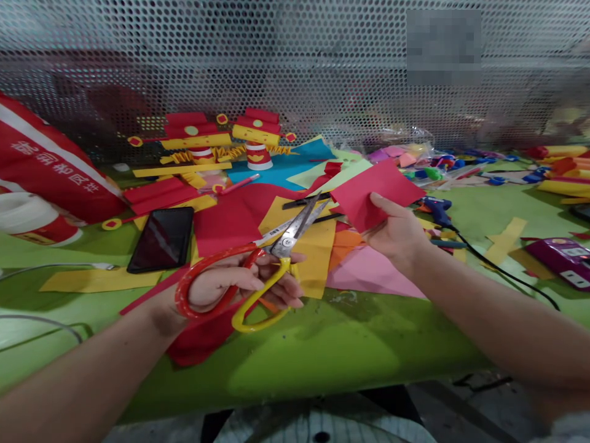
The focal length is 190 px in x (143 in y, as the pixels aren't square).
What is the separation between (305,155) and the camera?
559 millimetres

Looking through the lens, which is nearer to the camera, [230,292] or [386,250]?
[230,292]

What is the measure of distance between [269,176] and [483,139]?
764 mm

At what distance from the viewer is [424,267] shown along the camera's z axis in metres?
0.21

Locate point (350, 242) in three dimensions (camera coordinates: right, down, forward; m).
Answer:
(0.094, 0.047, 0.326)

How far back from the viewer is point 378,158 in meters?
0.54

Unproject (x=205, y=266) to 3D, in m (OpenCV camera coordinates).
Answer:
(-0.077, 0.051, 0.165)

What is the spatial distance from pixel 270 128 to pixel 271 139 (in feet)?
0.10

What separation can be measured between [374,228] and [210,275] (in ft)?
0.69

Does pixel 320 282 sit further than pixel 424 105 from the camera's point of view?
No

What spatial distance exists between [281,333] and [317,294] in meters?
0.07

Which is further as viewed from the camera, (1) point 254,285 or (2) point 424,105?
(2) point 424,105

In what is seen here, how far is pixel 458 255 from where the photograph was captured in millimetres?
317

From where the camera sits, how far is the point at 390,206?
0.23 meters

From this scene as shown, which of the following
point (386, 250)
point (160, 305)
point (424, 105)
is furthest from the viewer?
point (424, 105)

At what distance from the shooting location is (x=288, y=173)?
0.51 metres

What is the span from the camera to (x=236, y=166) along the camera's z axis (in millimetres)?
532

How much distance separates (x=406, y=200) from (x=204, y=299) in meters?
0.27

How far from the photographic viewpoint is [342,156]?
52.2 cm

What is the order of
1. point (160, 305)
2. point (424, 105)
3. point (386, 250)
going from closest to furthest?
point (160, 305) < point (386, 250) < point (424, 105)

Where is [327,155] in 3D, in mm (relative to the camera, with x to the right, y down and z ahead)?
(92, -246, 549)

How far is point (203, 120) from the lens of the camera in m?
0.41

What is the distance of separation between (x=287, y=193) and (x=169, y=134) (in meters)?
0.30
